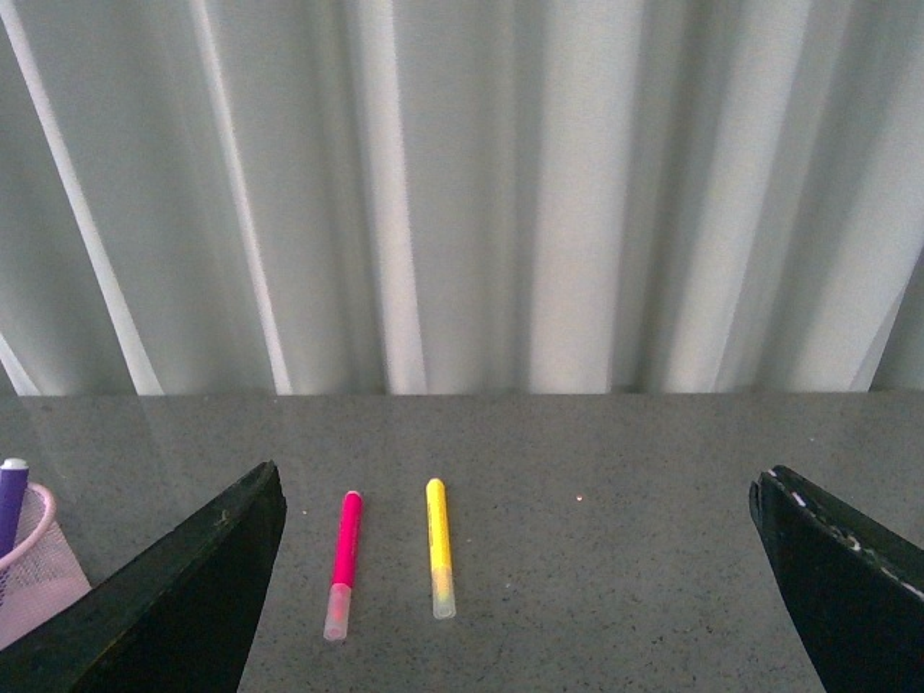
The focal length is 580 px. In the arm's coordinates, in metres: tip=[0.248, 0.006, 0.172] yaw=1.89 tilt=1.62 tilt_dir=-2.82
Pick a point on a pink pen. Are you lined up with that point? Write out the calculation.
Pink pen: at (345, 562)
Where the gripper would land if lowered vertically: below the image
Gap right in the image ≈ -0.104 m
Gap up in the image ≈ 0.234 m
Image right, in the arm's axes = (cos(yaw), sin(yaw)) = (cos(1.89), sin(1.89)) = (-0.314, 0.949)
Image up, in the arm's axes = (-sin(yaw), cos(yaw)) = (-0.949, -0.314)
Move = gap right * image right + gap up * image up = -0.104 * (-0.314, 0.949) + 0.234 * (-0.949, -0.314) = (-0.189, -0.172) m
New position = tip + move = (0.248, 0.006) + (-0.189, -0.172) = (0.059, -0.166) m
Length of the move = sqrt((-0.189)^2 + (-0.172)^2) = 0.256 m
Lined up (within 0.02 m)? 0.256 >= 0.02, so no
